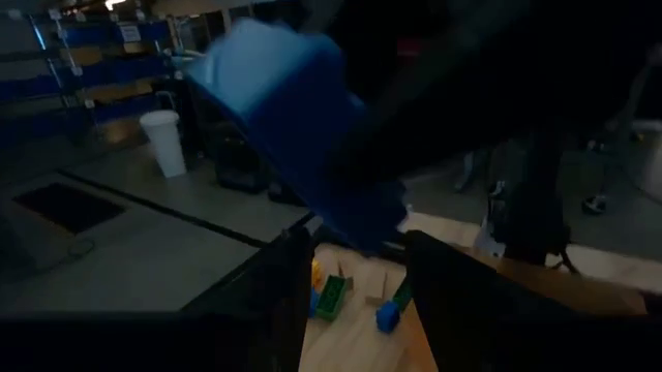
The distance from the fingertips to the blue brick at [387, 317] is 40 cm.
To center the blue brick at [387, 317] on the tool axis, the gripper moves 7 cm right and 28 cm down.
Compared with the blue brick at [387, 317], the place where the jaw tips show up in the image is higher.
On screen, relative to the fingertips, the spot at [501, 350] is lower.
